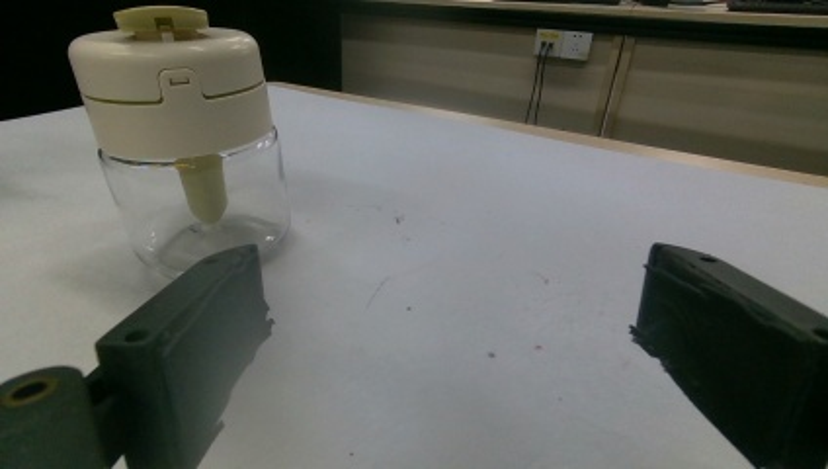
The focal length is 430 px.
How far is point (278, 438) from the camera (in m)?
0.151
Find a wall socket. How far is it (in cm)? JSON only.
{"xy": [565, 42], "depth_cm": 136.4}
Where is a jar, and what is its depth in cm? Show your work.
Pixel: (184, 147)
Edges: (99, 157), (270, 111)
Size in the image = sqrt((270 - 99)^2 + (157 - 111)^2) = 177 px
Physical size: about 8.1 cm
Depth = focal length * physical size / size in the image = 430 * 8.1 / 177 = 19.7 cm
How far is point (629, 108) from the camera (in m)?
1.382
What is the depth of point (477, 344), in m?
0.192
